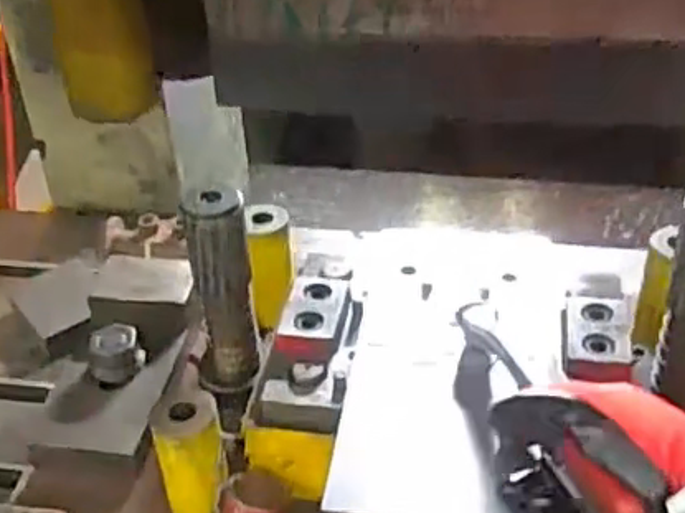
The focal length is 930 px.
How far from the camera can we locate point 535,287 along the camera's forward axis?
0.635 meters

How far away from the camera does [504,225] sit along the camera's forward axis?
141.8 cm

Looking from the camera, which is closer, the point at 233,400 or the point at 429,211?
the point at 233,400

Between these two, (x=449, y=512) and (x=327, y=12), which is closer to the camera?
(x=327, y=12)

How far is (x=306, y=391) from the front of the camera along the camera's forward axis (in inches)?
22.36

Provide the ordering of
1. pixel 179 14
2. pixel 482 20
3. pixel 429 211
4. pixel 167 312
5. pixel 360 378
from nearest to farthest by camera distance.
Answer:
1. pixel 482 20
2. pixel 179 14
3. pixel 360 378
4. pixel 167 312
5. pixel 429 211

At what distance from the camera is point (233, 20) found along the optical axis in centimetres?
41.9

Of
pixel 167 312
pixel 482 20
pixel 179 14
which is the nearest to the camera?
pixel 482 20

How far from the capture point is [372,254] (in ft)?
2.236

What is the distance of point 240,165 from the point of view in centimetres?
134.5

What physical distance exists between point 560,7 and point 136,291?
1.430 ft

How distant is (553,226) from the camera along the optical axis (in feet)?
4.666

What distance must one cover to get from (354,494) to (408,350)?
118 mm

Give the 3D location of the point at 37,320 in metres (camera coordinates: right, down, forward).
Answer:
(-0.311, 0.065, 0.936)

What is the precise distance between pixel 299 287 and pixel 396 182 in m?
0.911

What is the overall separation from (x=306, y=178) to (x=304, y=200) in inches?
1.42

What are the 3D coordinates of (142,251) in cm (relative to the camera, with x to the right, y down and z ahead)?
(-17.5, -0.4, 80.9)

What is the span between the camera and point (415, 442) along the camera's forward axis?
0.541 m

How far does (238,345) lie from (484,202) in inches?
35.63

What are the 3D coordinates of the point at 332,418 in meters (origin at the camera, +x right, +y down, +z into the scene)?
(-0.006, 0.097, 0.557)

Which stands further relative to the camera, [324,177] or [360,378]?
[324,177]

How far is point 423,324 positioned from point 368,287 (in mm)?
54

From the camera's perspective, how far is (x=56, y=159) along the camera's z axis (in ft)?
3.582
